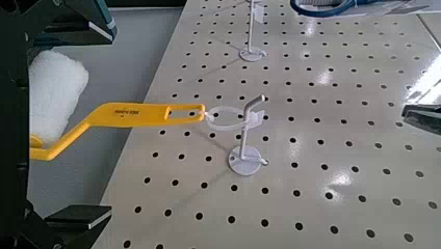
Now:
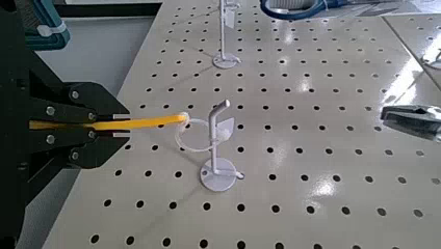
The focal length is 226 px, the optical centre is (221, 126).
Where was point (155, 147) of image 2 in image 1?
[187, 133]
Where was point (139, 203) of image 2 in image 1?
[174, 182]
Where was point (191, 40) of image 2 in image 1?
[219, 33]
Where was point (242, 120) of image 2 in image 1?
[268, 112]
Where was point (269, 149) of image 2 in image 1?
[292, 140]
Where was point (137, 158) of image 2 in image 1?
[171, 142]
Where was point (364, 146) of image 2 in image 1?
[384, 141]
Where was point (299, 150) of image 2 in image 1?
[320, 142]
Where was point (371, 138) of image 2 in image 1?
[392, 133]
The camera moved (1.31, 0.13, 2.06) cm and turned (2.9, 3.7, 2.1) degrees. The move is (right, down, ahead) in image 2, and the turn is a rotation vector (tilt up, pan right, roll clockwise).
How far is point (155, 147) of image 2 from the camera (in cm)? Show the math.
Match in image 1: (187, 133)
Lens distortion: small
Without the rotation = (187, 133) rotated by (-2.9, -3.7, -2.1) degrees = (172, 146)
Disparity in x = 172 - 155 = 17 px
Pixels from centre = 172 - 221 = -49 px
Depth = (focal length × move right - pixels from centre × move ahead) / disparity = (226 × 1.31 - (-49) × 2.06) / 17 = (296.06 - (-100.94)) / 17 = 397 / 17 = 23.4 cm
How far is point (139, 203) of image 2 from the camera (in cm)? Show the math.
Match in image 1: (174, 182)
Lens distortion: small
Without the rotation = (174, 182) rotated by (-2.9, -3.7, -2.1) degrees = (160, 197)
Disparity in x = 160 - 139 = 21 px
Pixels from centre = 160 - 221 = -61 px
Depth = (focal length × move right - pixels from centre × move ahead) / disparity = (226 × 1.31 - (-61) × 2.06) / 21 = (296.06 - (-125.66)) / 21 = 421.72 / 21 = 20.1 cm
